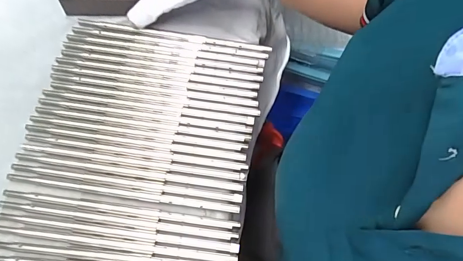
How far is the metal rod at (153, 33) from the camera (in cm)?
39.7
